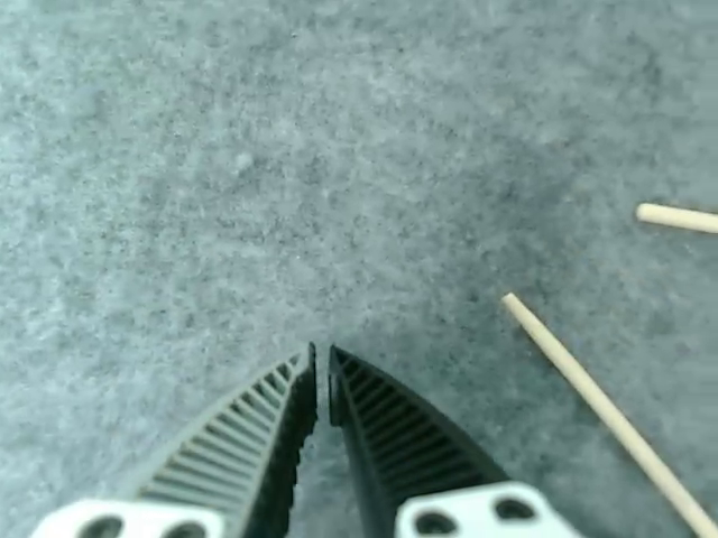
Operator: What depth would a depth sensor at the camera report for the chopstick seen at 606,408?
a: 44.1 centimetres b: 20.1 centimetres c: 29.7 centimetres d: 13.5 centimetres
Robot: d
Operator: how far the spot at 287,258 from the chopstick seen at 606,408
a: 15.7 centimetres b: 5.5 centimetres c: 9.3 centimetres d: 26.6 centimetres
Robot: c
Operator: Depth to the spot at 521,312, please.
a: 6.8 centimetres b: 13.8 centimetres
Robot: b
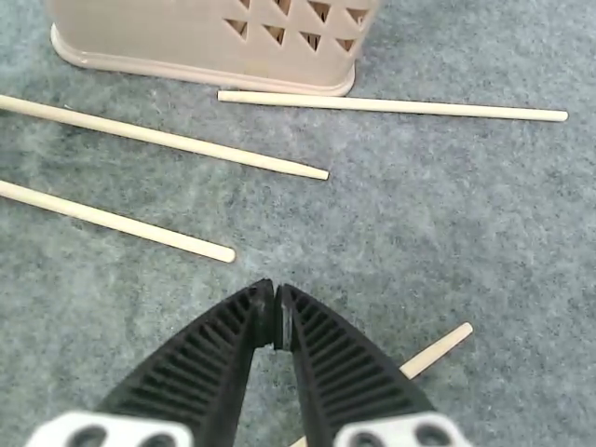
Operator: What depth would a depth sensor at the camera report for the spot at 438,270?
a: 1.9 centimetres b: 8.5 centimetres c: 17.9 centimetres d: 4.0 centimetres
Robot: c
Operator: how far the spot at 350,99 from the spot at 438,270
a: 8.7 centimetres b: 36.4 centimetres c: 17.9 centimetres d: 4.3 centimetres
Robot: a
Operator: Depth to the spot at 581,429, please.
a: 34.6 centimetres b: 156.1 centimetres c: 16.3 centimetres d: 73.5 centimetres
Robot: c
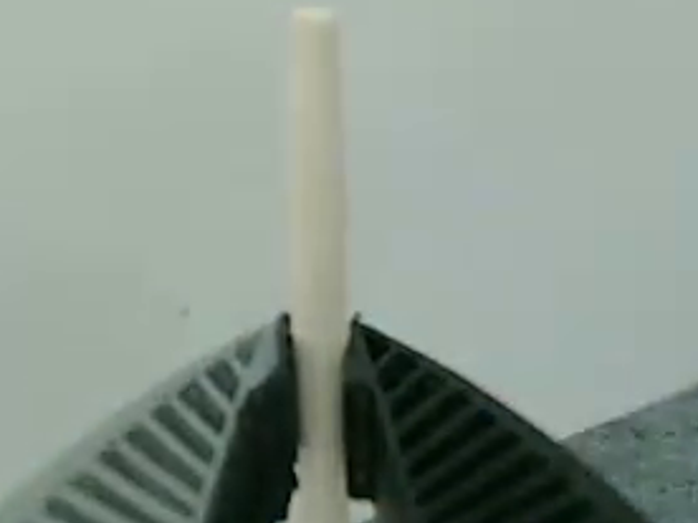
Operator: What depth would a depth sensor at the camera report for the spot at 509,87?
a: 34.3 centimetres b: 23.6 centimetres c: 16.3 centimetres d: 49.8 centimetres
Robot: d
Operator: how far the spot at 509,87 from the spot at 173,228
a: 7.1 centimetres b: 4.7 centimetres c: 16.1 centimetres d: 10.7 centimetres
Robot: c
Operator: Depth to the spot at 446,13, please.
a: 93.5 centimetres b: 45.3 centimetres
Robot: b
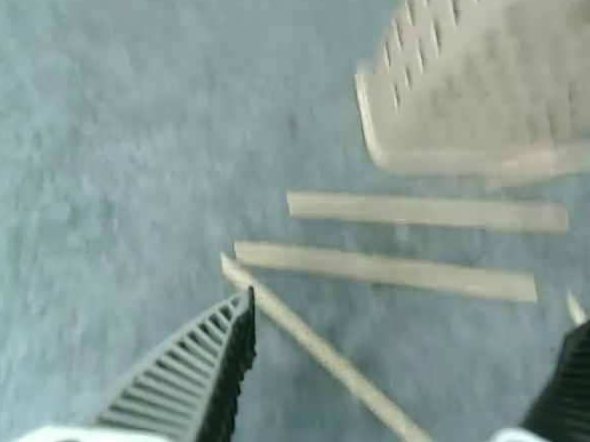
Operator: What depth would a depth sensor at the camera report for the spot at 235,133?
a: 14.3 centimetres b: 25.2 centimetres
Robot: b
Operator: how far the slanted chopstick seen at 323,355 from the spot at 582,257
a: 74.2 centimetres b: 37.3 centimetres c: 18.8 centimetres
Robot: c
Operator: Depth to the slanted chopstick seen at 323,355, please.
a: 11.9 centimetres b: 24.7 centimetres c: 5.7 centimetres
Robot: b
